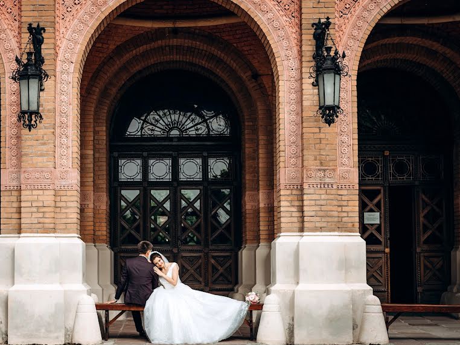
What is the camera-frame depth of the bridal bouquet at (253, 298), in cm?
1145.3
